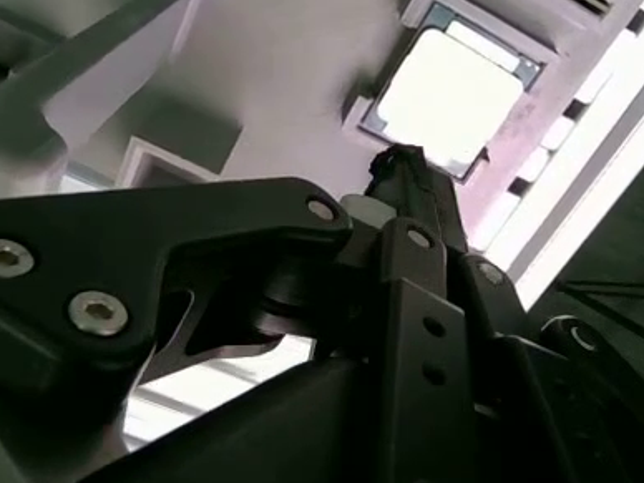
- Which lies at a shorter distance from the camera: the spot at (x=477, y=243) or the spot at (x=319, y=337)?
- The spot at (x=319, y=337) sits closer.
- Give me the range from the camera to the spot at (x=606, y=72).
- Looks like 24.6 cm.
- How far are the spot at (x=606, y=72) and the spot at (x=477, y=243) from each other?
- Best guess: 9.1 cm.
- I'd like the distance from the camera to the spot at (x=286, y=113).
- Roughly 26.3 cm.
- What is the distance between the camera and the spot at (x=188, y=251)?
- About 9.5 cm.
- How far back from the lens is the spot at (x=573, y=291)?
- It's 114.8 cm away.
